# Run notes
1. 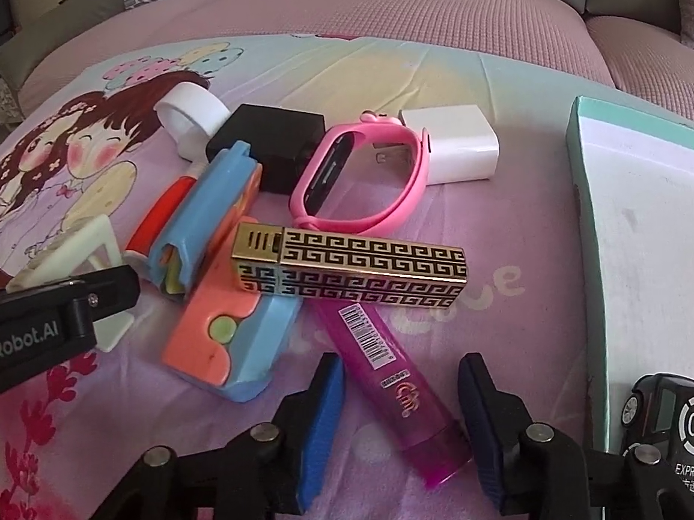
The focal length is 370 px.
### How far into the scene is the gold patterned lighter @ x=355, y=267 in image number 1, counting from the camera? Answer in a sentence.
The z-distance from the camera to the gold patterned lighter @ x=355, y=267 in image number 1 is 11.7 cm.

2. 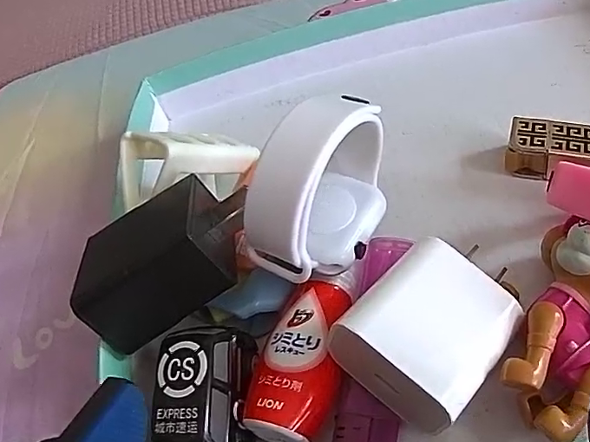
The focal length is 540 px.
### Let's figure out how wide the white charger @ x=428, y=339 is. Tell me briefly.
Measured across, the white charger @ x=428, y=339 comes to 4.1 cm.

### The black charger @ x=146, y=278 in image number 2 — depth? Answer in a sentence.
Looking through the camera, the black charger @ x=146, y=278 in image number 2 is about 15.4 cm away.

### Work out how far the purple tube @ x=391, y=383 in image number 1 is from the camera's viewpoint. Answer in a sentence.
The distance from the camera to the purple tube @ x=391, y=383 in image number 1 is 11.3 cm.

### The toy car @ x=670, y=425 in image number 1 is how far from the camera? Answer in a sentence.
The depth at the toy car @ x=670, y=425 in image number 1 is 8.0 cm.

